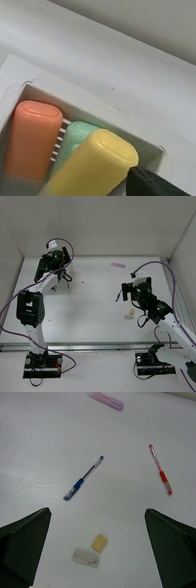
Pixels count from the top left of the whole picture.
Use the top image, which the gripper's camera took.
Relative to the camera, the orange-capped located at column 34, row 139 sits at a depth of 19 cm.
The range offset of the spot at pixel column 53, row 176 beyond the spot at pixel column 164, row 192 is 7 cm.
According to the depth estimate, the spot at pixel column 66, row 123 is 19 cm from the camera.
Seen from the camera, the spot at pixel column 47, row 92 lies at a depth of 19 cm.
